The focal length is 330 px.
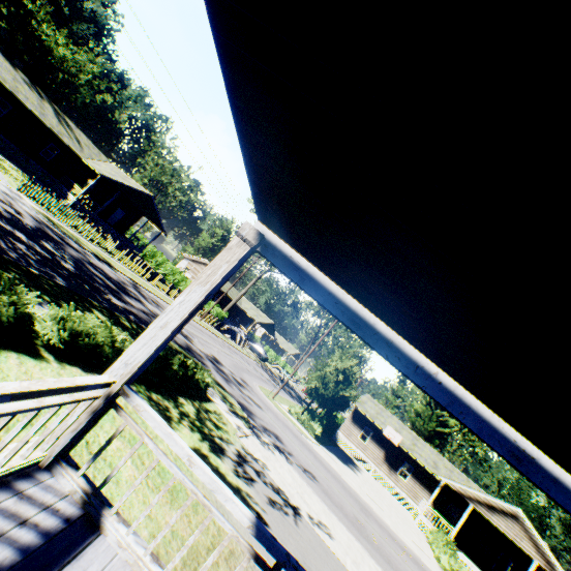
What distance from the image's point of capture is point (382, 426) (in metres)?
36.6

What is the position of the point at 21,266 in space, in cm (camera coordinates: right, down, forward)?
(-803, -60, 1002)

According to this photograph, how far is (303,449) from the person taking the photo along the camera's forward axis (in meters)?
20.1

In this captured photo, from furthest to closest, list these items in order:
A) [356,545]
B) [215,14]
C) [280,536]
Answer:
[356,545], [280,536], [215,14]

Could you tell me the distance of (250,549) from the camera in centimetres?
335

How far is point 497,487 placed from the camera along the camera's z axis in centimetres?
7057

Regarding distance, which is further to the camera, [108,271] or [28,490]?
[108,271]

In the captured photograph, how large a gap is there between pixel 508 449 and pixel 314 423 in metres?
25.6

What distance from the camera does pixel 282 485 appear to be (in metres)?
11.9

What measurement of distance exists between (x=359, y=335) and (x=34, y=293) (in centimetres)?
694

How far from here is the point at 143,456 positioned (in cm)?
691

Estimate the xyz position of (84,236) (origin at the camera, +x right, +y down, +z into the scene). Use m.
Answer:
(-14.46, -3.56, 23.64)

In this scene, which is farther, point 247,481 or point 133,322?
point 133,322

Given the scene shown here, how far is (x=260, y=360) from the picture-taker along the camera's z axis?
54.8 m

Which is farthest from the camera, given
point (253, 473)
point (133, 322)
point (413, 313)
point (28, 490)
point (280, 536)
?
point (133, 322)

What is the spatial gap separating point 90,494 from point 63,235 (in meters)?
19.7

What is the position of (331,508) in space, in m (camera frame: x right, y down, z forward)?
(1.92, 9.22, 14.17)

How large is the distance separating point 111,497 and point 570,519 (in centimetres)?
6250

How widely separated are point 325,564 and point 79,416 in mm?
9010

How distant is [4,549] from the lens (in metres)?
2.61

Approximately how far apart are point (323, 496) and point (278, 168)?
15.9 meters

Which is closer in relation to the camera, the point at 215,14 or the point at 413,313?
the point at 215,14

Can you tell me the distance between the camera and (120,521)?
11.5 feet
